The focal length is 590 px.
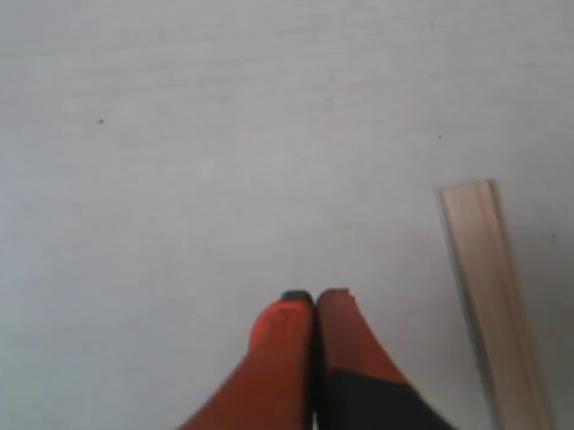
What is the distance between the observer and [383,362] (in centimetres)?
8.9

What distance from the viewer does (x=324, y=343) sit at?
9.7 centimetres

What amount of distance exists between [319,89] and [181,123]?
0.053 m

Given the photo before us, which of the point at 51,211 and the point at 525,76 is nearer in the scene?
the point at 51,211

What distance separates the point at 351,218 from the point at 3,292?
0.121 meters

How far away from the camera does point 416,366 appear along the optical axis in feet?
0.736

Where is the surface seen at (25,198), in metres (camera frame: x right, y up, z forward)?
(-0.087, 0.006, 0.204)

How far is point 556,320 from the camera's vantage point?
0.233 meters

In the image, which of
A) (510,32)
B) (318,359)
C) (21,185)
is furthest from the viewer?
(510,32)

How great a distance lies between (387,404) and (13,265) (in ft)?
0.531

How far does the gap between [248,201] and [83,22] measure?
0.085 metres

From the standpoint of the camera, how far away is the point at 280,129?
219mm

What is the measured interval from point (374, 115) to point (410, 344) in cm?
8.7

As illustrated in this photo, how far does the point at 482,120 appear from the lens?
0.231 m

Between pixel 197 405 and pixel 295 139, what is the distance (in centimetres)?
9.9

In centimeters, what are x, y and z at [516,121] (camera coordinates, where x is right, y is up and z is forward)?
(9.2, 3.7, 23.4)

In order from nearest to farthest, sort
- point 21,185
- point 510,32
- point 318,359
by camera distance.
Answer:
point 318,359 < point 21,185 < point 510,32

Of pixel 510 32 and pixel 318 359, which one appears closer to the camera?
pixel 318 359

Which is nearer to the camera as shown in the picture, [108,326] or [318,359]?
[318,359]

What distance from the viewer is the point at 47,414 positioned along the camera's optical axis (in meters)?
0.204

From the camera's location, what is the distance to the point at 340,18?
224 mm

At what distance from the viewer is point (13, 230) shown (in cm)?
20.4

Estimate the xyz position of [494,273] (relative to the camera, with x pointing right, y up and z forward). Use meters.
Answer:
(0.080, -0.022, 0.228)
